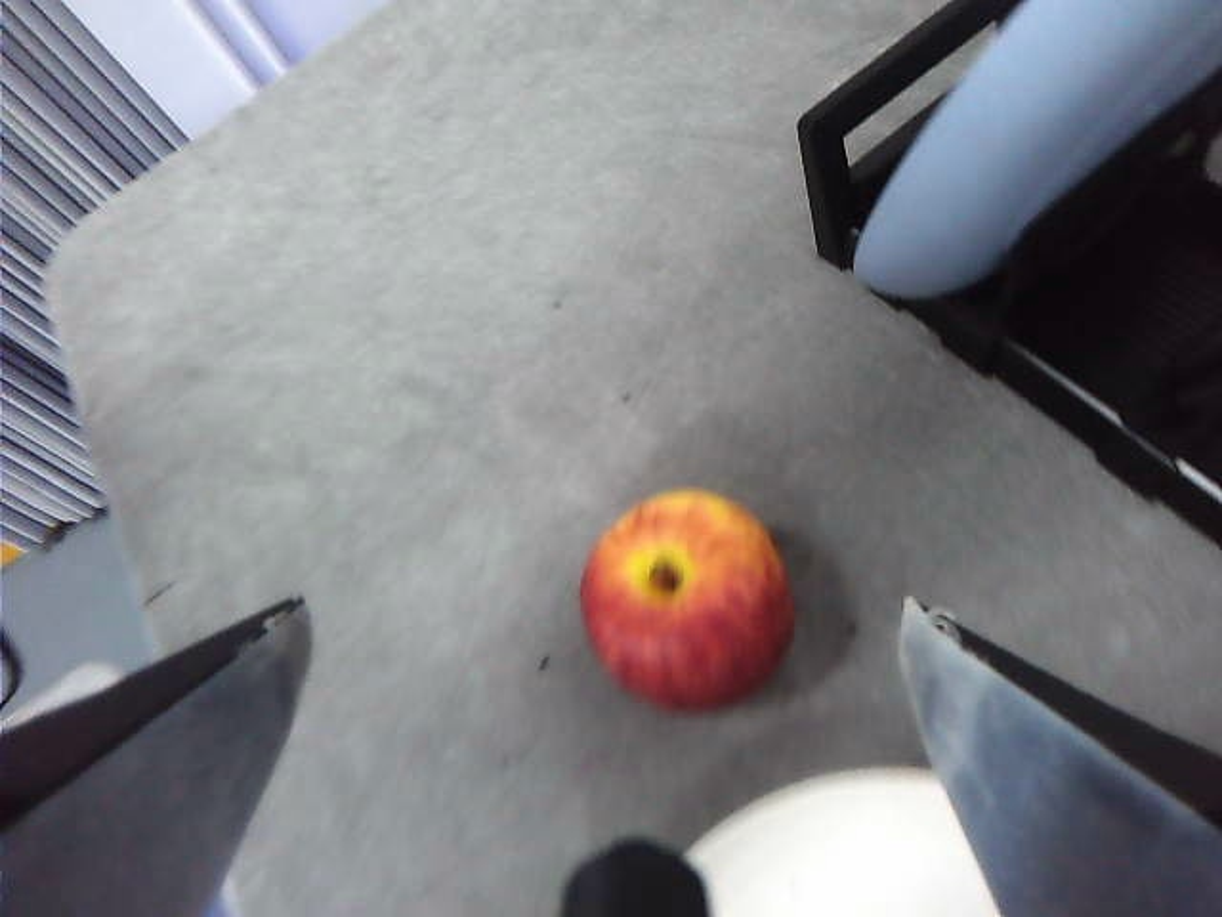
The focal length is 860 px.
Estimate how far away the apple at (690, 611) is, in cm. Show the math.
Actual span ~ 7.1 cm
Endpoints: (652, 496), (721, 705)
Span in pixels = sqrt((721 - 652)**2 + (705 - 496)**2) = 220 px
Distance from the camera = focal length * actual span / span in pixels = 860 * 7.1 / 220 = 27.8 cm
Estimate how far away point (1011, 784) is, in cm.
10.6
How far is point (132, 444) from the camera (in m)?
0.473
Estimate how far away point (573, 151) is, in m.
0.473
